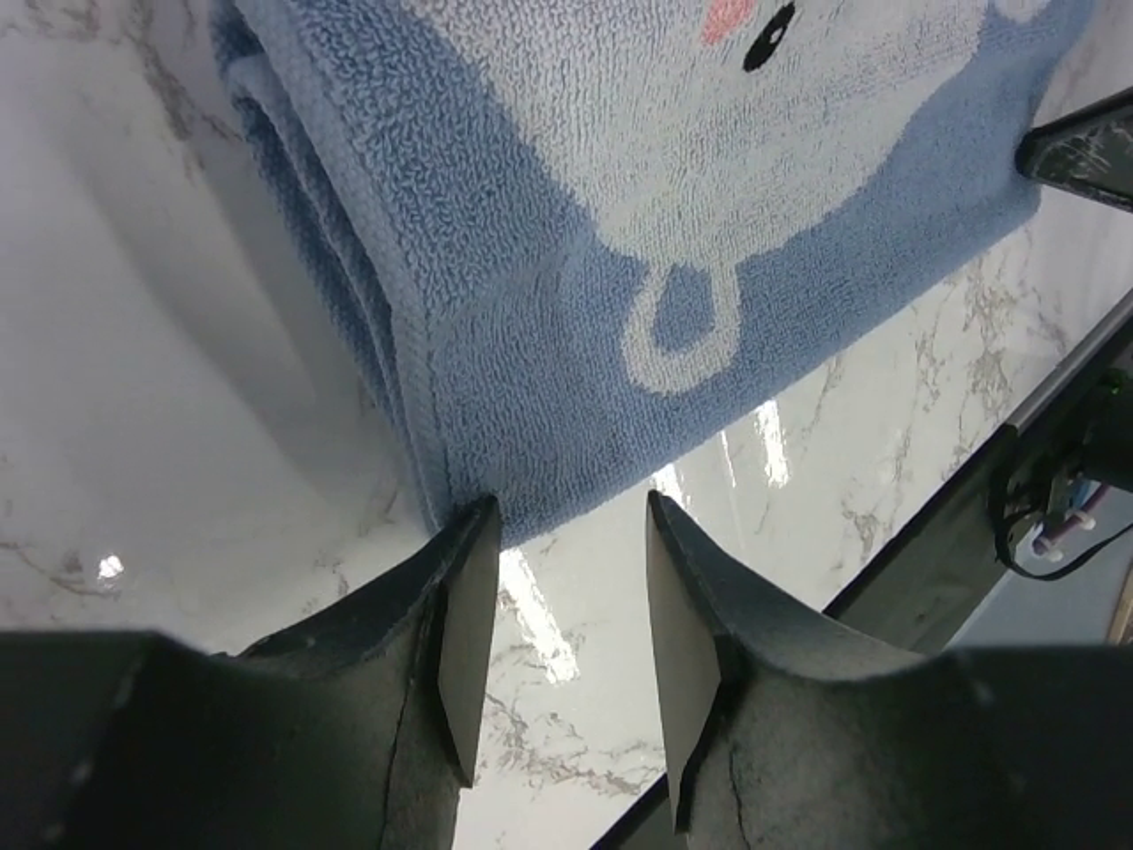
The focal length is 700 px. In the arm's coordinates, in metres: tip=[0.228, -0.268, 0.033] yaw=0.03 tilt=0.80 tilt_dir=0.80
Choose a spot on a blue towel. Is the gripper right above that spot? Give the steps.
Blue towel: pixel (588, 225)
Where the gripper would land: (554, 505)
Gap right in the image ≈ 0.006 m
Gap up in the image ≈ 0.059 m
Image right, in the arm's axes = (cos(yaw), sin(yaw)) = (cos(0.03), sin(0.03)) = (1.000, 0.030)
Image up, in the arm's axes = (-sin(yaw), cos(yaw)) = (-0.030, 1.000)
Move = gap right * image right + gap up * image up = 0.006 * (1.000, 0.030) + 0.059 * (-0.030, 1.000) = (0.004, 0.059) m
Target = tip + move = (0.228, -0.268) + (0.004, 0.059) = (0.232, -0.209) m
Length of the move = sqrt(0.004^2 + 0.059^2) = 0.059 m
Lined up (within 0.02 m)? 0.059 >= 0.02, so no
